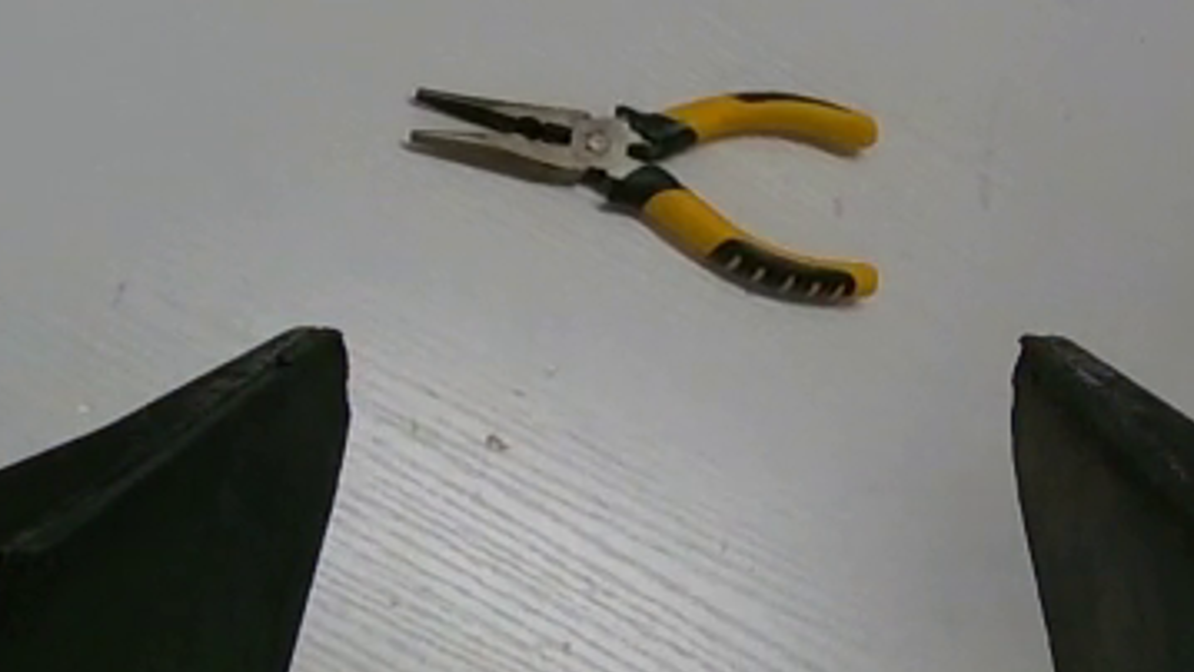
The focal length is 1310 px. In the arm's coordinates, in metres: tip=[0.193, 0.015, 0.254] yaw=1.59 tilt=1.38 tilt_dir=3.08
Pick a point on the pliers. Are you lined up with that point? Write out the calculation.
Pliers: pixel (616, 154)
Spot straight below the gripper: (341, 657)
Error right in the picture ≈ 0.064 m
Error up in the picture ≈ 0.163 m
Picture right, in the arm's axes = (cos(yaw), sin(yaw)) = (cos(1.59), sin(1.59)) = (-0.019, 1.000)
Picture up, in the arm's axes = (-sin(yaw), cos(yaw)) = (-1.000, -0.019)
Move = error right · picture right + error up · picture up = 0.064 · (-0.019, 1.000) + 0.163 · (-1.000, -0.019) = (-0.164, 0.061) m
New position = tip + move = (0.193, 0.015) + (-0.164, 0.061) = (0.029, 0.076) m
Length of the move = √((-0.164)² + 0.061²) = 0.175 m
Lined up (within 0.02 m)? 0.175 ≥ 0.02, so no
